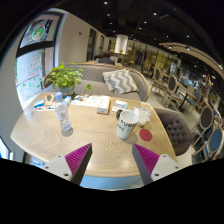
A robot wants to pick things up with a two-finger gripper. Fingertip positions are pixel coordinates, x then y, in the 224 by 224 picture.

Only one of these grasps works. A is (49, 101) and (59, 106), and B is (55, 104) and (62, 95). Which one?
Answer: B

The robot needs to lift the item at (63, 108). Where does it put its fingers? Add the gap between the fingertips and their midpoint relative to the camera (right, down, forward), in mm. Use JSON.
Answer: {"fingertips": [[53, 103], [65, 97]], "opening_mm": 67, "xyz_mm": [-229, -46, 326]}

